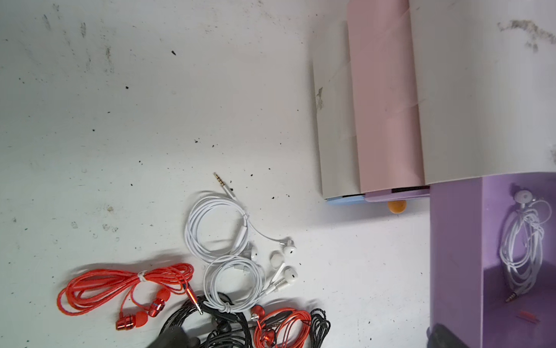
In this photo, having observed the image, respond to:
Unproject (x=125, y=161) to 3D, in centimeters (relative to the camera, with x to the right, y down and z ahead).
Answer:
(-14.2, -1.0, 26.5)

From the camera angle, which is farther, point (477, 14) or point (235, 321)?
point (235, 321)

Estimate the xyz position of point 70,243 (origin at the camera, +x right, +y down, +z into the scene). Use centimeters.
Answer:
(-17.5, 5.6, 23.8)

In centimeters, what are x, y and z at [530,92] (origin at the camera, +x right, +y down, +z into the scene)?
(14.8, -4.5, 13.7)

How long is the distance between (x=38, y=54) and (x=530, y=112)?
0.38 m

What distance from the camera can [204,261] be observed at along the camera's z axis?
0.27 metres

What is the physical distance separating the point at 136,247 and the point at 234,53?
227 millimetres

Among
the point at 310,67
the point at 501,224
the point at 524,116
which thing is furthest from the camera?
the point at 310,67

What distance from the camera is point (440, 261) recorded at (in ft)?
0.56

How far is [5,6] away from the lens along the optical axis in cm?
25.6

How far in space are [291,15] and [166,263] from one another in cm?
33.1

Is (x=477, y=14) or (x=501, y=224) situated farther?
(x=501, y=224)

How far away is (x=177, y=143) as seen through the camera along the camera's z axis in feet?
0.93

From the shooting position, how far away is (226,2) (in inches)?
13.15

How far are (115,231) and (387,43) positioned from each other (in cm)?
29.1

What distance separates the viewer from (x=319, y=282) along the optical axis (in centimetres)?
31.3

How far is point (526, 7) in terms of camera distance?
0.475ft

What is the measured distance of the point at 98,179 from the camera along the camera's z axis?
0.25 m

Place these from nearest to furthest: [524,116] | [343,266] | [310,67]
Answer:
[524,116] < [343,266] < [310,67]

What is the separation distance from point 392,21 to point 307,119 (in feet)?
0.50

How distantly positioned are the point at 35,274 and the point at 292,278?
0.22 meters

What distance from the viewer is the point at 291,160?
329 millimetres
